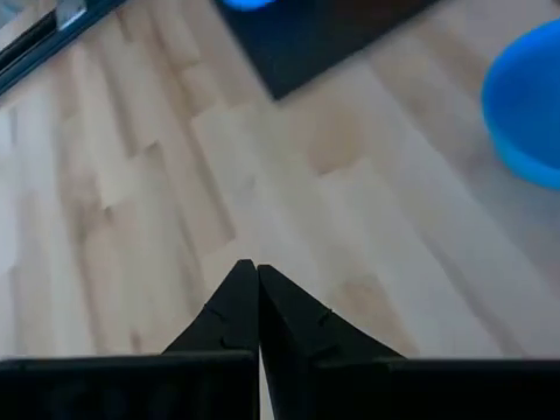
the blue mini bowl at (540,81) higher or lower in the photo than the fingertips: higher
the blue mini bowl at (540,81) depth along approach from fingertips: 19 centimetres
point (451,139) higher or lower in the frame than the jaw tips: higher
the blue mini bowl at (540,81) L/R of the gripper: right
